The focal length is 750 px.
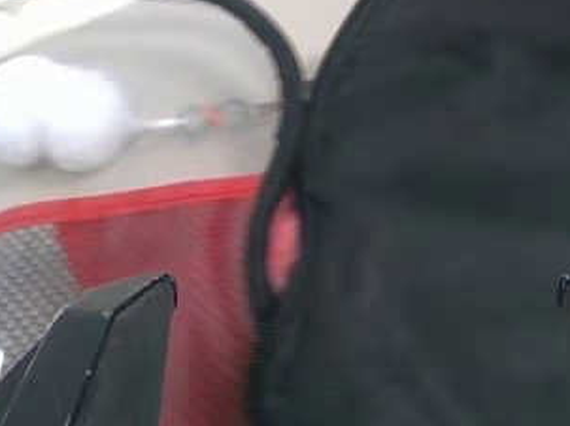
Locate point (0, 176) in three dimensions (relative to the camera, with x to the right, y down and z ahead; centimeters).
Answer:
(-11.9, -1.5, 31.7)

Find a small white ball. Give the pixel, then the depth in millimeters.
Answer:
(50, 115), 307 millimeters

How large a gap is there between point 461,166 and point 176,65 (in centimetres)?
16.4

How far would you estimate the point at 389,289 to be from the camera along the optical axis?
0.798 ft

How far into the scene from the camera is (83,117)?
31.1 cm

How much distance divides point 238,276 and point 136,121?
0.395 ft

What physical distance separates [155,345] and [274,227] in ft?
0.560

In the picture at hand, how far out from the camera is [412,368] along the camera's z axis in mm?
222

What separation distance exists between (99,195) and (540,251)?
6.29 inches

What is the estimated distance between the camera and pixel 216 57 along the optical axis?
0.374 meters

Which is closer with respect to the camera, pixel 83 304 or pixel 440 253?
pixel 83 304

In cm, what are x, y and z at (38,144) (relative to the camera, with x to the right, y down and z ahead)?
(-10.0, -2.8, 30.8)

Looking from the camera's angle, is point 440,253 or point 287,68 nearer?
point 440,253

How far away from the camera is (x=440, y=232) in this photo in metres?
0.260

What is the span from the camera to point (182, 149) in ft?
1.062

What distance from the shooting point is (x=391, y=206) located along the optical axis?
0.885ft

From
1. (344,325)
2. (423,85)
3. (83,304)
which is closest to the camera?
(83,304)

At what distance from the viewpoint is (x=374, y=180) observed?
27.8 centimetres
